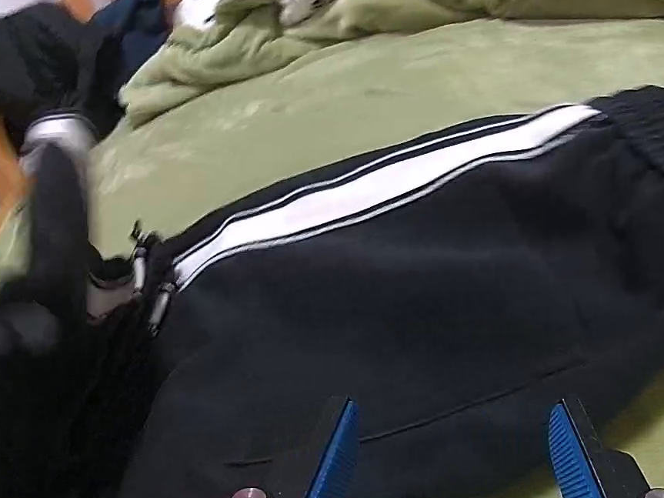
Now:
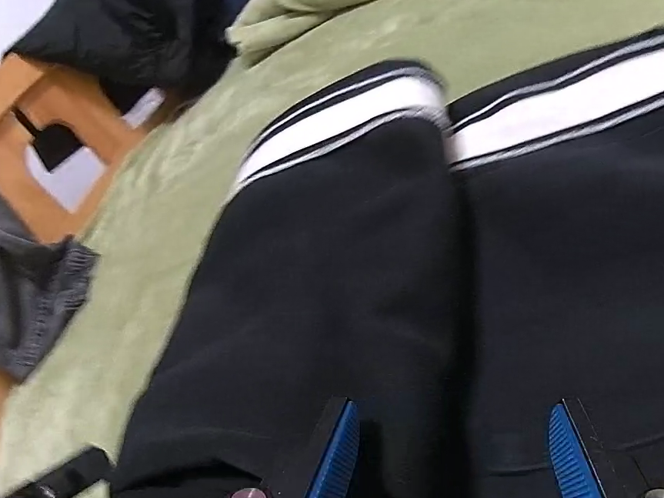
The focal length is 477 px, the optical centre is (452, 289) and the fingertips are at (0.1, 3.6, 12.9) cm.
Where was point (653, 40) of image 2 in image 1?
[425, 143]
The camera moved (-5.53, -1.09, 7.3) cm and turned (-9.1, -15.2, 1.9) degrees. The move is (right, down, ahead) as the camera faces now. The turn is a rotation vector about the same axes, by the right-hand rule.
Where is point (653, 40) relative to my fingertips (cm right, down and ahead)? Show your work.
Same point in image 1: (425, 143)
Lens distortion: too large to triangulate
Estimated depth ≈ 22.5 cm
Right of the camera ≈ 11.4 cm
Down from the camera ≈ -14.1 cm
From the fingertips = (right, down, depth) - fingertips = (11.4, -14.1, 22.5) - (0.1, 3.6, 12.9) = (11.3, -17.7, 9.6) cm
Is that point where the fingertips would close? no
